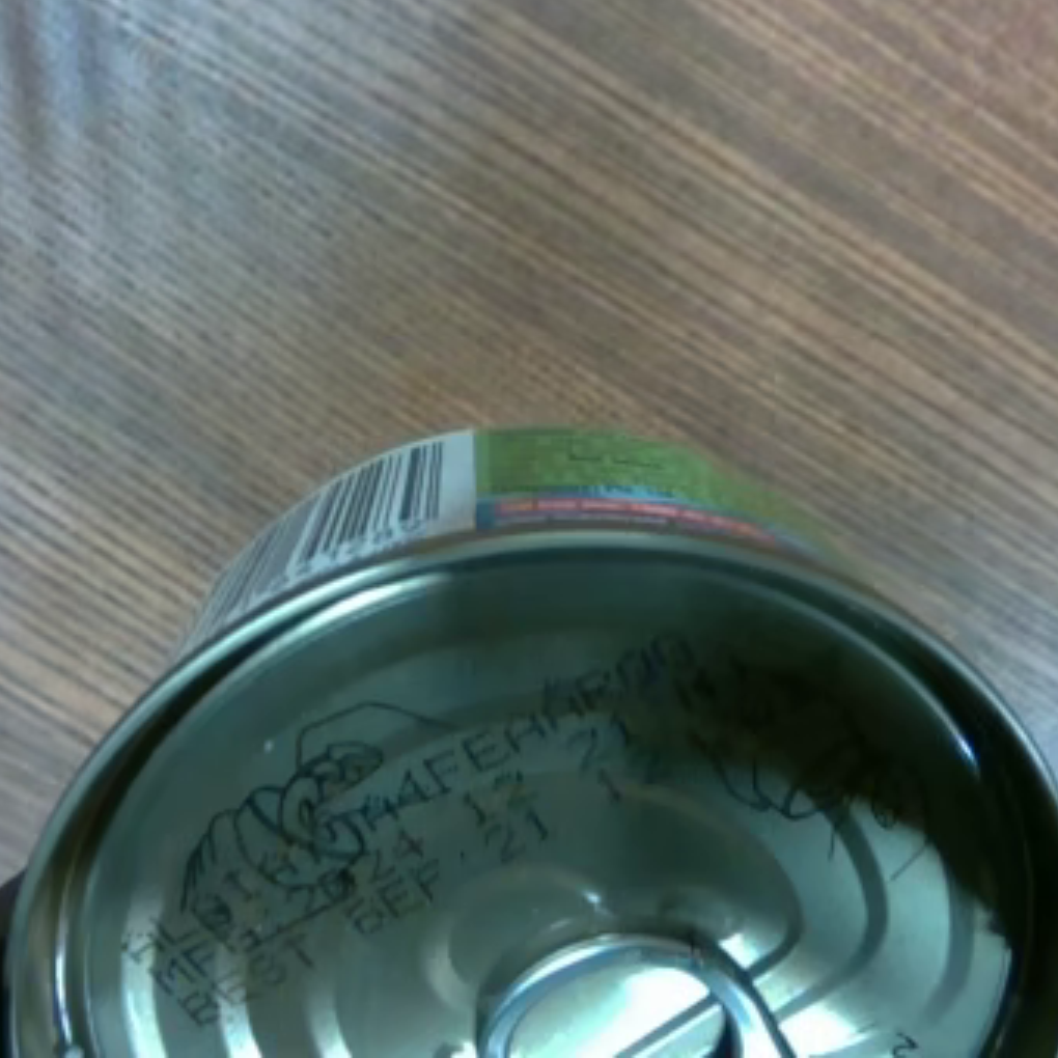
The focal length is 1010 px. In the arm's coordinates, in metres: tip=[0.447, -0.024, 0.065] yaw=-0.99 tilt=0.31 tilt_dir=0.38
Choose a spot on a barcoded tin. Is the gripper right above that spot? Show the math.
Barcoded tin: at (558, 788)
Going straight down, the gripper lands at: (567, 857)
Gap right in the picture ≈ -0.002 m
Gap up in the picture ≈ 0.017 m
Picture right, in the arm's axes = (cos(yaw), sin(yaw)) = (cos(-0.99), sin(-0.99)) = (0.549, -0.836)
Picture up, in the arm's axes = (-sin(yaw), cos(yaw)) = (0.836, 0.549)
Move = gap right · picture right + gap up · picture up = -0.002 · (0.549, -0.836) + 0.017 · (0.836, 0.549) = (0.013, 0.011) m
Target = tip + move = (0.447, -0.024) + (0.013, 0.011) = (0.460, -0.013) m
Distance to move = √(0.013² + 0.011²) = 0.017 m
Lined up (within 0.02 m)? 0.017 < 0.02, so yes
